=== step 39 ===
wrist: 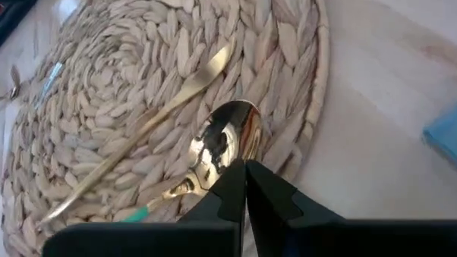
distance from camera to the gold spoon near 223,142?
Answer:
5.0 in
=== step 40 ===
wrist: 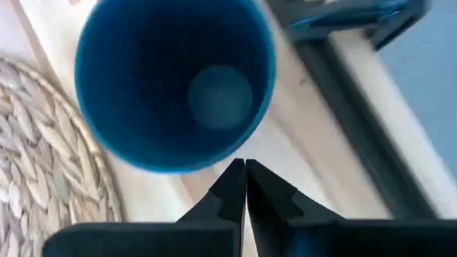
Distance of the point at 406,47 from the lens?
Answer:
7.3 in
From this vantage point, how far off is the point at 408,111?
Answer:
6.5 in
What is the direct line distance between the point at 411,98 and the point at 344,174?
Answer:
3.1 in
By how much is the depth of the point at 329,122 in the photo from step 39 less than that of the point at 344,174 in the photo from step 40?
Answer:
1.7 in
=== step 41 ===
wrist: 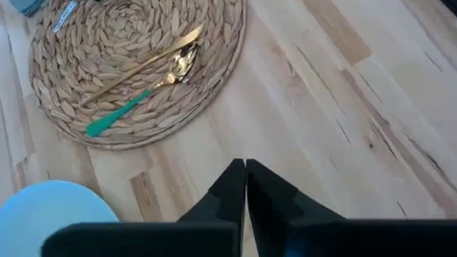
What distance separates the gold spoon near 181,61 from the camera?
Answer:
13.4 in
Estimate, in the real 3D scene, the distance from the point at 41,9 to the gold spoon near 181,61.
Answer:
11.7 in
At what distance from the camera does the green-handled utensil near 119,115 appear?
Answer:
13.5 in
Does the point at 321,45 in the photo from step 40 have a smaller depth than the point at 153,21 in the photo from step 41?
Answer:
yes
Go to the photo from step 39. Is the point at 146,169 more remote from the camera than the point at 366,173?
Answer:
yes
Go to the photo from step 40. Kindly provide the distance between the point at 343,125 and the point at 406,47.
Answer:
3.2 in
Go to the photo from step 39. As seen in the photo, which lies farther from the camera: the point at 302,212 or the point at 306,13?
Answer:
the point at 306,13
